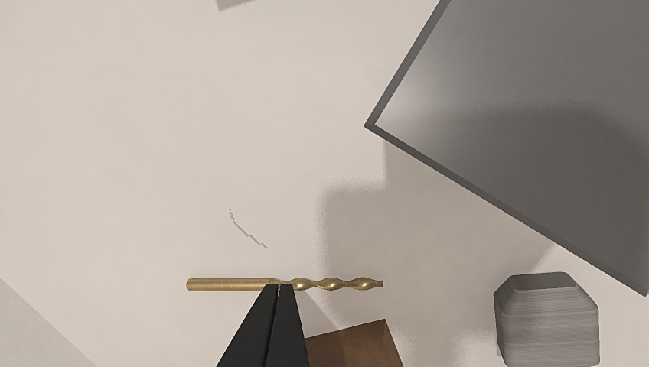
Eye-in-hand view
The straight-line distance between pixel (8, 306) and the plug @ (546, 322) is nineteen centimetres.
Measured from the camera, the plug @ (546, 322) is twelve centimetres away.
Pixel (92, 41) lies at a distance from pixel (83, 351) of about eleven centimetres.
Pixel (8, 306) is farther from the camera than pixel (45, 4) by three centimetres.
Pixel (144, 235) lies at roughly fifteen centimetres from the camera.
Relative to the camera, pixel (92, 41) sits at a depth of thirteen centimetres.
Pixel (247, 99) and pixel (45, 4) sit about seven centimetres from each other.
